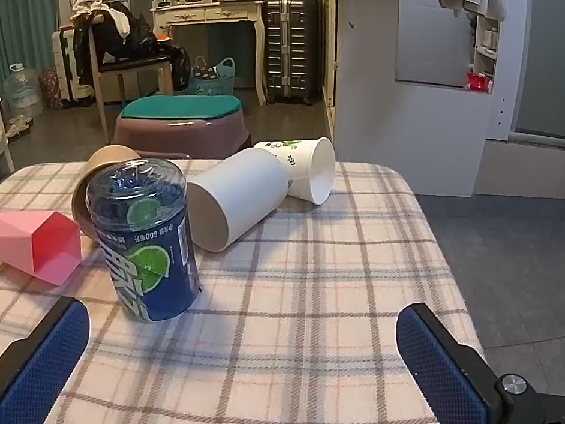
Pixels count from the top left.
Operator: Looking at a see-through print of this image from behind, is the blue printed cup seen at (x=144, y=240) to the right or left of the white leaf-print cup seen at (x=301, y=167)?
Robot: right
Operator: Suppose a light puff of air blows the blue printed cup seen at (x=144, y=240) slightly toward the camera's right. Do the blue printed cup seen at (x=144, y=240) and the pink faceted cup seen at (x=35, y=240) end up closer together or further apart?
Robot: further apart
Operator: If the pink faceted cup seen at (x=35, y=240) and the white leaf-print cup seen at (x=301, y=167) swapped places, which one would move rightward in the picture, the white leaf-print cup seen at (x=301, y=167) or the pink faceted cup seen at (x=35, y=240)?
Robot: the pink faceted cup
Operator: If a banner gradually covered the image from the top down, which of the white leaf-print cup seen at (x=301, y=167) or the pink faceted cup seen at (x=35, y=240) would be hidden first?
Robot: the white leaf-print cup
